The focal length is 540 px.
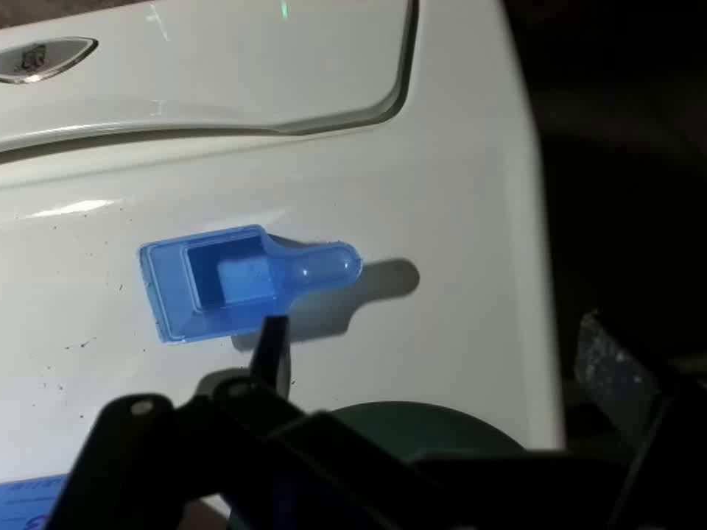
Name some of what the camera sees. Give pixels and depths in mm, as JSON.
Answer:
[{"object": "green disc", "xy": [417, 425], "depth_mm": 364}]

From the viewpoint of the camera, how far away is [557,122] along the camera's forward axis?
1.112 metres

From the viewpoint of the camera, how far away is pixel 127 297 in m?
0.366

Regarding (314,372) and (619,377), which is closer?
(619,377)

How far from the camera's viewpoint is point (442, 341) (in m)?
0.359

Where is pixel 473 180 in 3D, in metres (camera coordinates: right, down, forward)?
(0.075, -0.053, 0.341)

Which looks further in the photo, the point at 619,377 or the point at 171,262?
the point at 171,262

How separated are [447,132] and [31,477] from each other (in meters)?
0.385

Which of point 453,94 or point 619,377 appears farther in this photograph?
point 453,94

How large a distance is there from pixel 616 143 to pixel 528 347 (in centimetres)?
91.6

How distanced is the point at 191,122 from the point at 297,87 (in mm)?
70

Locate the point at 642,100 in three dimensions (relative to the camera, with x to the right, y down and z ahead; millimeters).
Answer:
(577, -329, 1102)

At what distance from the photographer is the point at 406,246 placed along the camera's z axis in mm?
349

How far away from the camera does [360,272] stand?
0.353 meters

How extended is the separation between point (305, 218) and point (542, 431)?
212 mm

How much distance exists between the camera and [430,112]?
33.6 cm

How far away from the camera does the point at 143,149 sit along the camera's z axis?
0.347 m

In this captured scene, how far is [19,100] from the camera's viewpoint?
0.343 m
